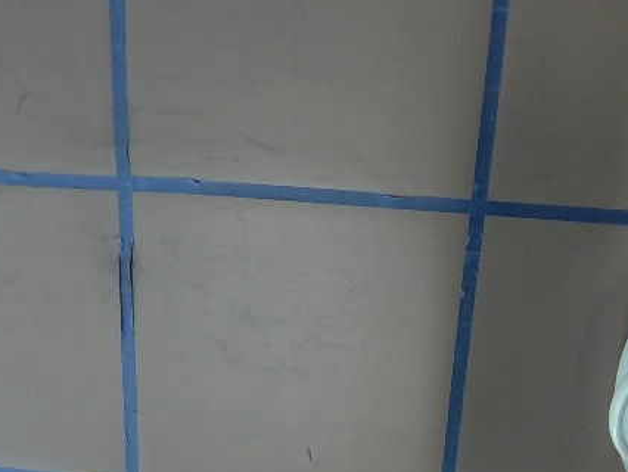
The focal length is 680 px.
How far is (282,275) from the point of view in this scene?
472mm

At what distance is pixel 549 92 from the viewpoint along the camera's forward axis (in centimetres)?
42.1

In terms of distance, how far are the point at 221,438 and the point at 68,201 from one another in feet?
0.67

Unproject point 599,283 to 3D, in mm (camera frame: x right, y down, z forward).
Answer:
(188, 32, 443)

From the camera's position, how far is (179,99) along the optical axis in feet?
1.49

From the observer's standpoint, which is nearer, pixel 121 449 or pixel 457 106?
pixel 457 106

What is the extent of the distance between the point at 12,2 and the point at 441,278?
333 millimetres

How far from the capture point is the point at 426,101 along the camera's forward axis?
433 millimetres

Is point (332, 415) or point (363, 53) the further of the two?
point (332, 415)

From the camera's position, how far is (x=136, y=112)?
1.511ft

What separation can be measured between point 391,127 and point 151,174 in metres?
0.17

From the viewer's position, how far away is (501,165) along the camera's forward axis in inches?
17.12

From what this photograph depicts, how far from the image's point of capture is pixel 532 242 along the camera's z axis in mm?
443

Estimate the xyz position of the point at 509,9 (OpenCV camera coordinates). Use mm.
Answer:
(118, -136, 413)

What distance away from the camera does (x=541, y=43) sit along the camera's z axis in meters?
0.41

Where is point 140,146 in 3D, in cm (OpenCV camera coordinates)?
(-11.6, -6.0, 46.6)

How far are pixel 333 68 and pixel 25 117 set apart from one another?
8.34 inches

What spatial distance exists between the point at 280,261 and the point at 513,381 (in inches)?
7.17

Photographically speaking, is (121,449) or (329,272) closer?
(329,272)

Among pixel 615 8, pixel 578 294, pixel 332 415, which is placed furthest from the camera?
pixel 332 415

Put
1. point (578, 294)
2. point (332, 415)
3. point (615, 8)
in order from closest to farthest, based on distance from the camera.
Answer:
point (615, 8), point (578, 294), point (332, 415)

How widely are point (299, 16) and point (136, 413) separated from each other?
0.31 m

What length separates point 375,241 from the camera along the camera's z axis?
0.46 meters
